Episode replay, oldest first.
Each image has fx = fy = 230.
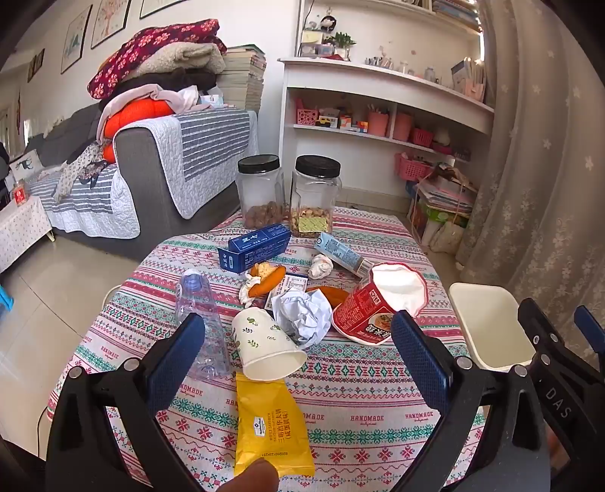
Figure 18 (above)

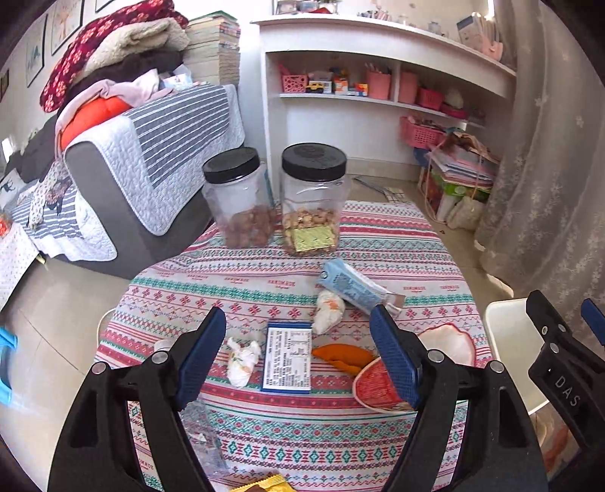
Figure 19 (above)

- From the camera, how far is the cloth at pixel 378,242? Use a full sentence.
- The cloth at pixel 378,242 is at a depth of 16.2 in.
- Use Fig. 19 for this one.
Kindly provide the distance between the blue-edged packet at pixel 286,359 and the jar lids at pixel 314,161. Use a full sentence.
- The actual distance between the blue-edged packet at pixel 286,359 and the jar lids at pixel 314,161 is close to 9.8 in.
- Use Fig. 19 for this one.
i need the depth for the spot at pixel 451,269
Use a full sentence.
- Along the camera's viewing axis, the spot at pixel 451,269 is 14.1 in out.
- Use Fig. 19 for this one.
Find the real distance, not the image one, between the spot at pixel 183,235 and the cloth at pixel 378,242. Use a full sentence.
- The 3D distance between the spot at pixel 183,235 and the cloth at pixel 378,242 comes to 21.8 in.
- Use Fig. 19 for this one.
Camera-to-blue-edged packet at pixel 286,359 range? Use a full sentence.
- Along the camera's viewing axis, the blue-edged packet at pixel 286,359 is 9.9 in out.
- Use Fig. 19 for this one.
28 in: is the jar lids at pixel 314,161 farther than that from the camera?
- no
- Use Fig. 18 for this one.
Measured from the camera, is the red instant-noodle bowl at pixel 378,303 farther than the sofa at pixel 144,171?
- no
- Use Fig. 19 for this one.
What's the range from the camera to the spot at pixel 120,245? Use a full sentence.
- Looking through the camera, the spot at pixel 120,245 is about 19.8 in away.
